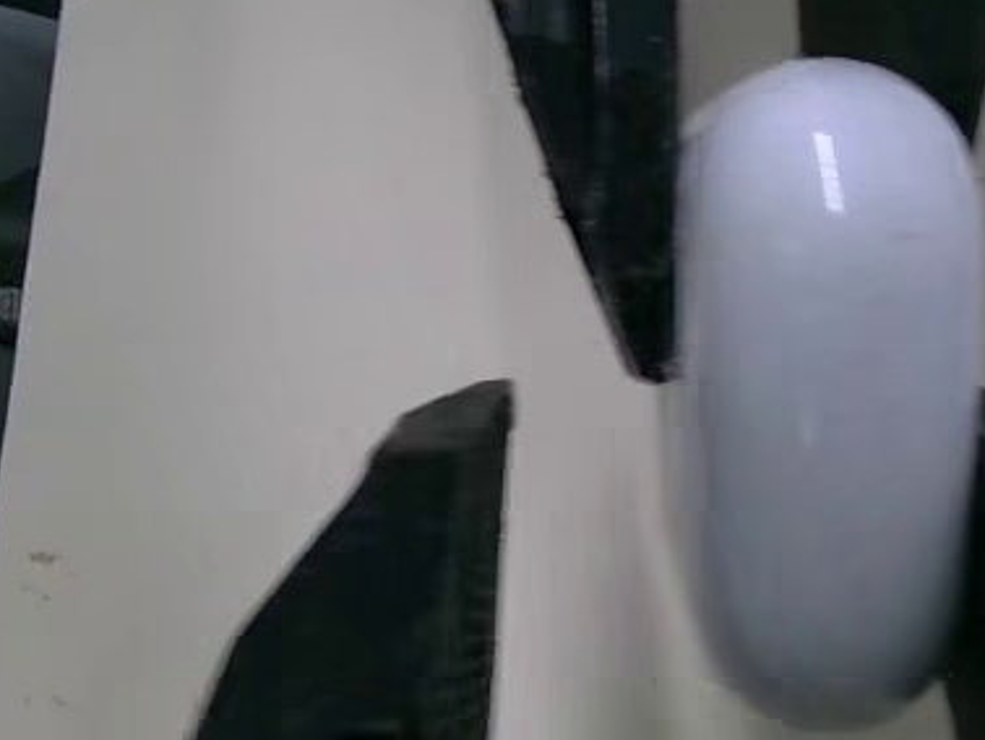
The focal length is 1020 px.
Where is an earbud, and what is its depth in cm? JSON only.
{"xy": [832, 238], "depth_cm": 7.3}
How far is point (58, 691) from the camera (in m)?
0.162
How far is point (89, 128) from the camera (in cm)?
19.0
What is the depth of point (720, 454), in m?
0.071
